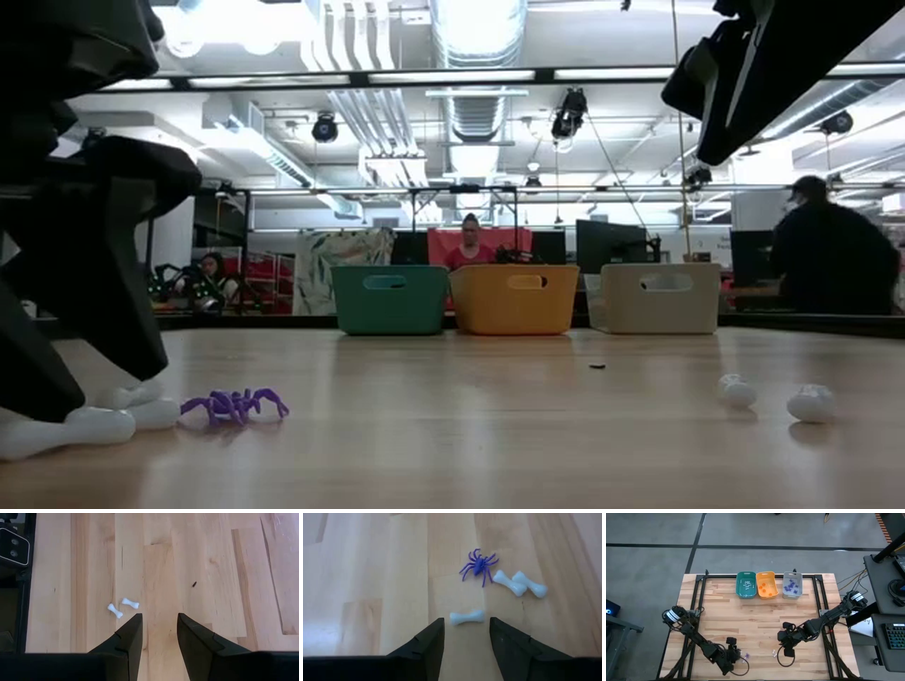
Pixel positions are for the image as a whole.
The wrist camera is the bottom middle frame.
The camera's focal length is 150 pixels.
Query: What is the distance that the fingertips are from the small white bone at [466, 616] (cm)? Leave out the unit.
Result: 0.6
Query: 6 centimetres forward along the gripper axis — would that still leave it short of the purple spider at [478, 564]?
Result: No
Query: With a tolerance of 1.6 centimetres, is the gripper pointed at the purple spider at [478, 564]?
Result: No
